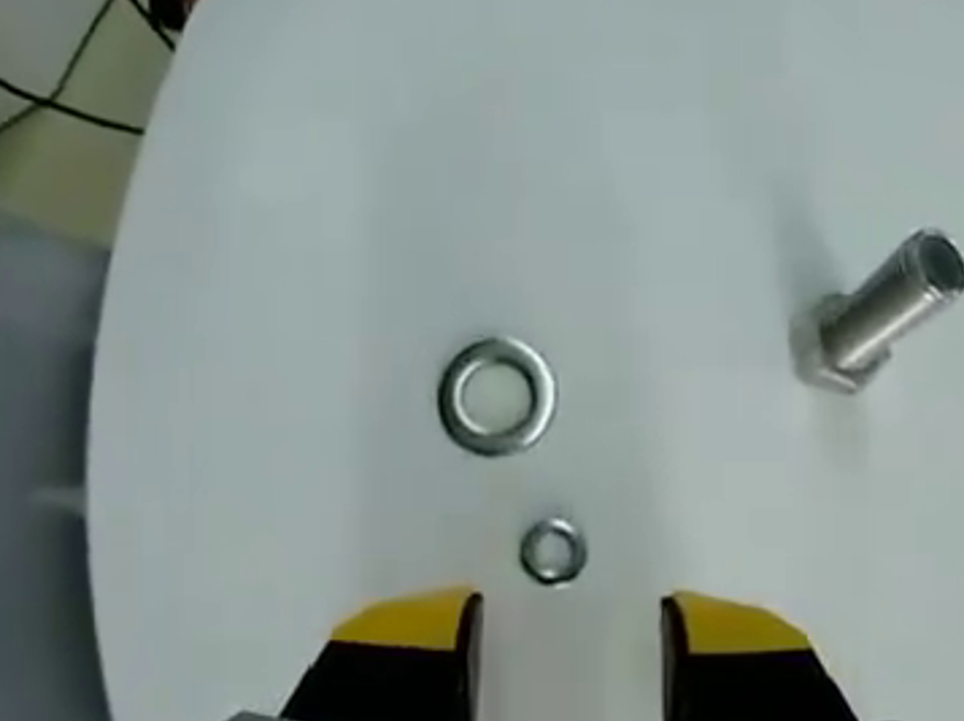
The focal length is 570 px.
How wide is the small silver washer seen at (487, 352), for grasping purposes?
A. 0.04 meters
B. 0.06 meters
A. 0.04 meters

